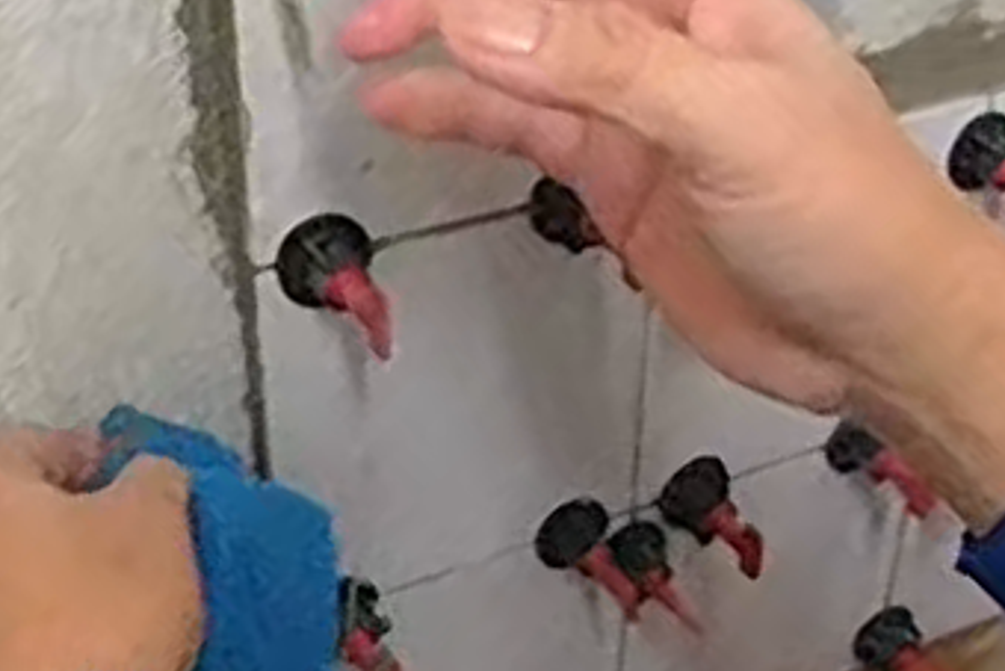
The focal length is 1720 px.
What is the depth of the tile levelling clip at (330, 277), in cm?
53.4
